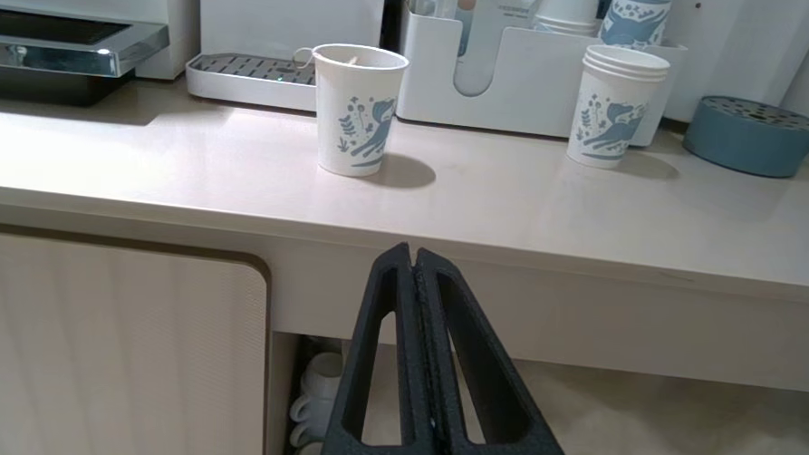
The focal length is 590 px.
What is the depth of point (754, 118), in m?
0.604
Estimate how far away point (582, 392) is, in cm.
71.2
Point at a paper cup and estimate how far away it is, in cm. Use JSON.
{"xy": [359, 70], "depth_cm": 42.8}
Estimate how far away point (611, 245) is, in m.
0.440
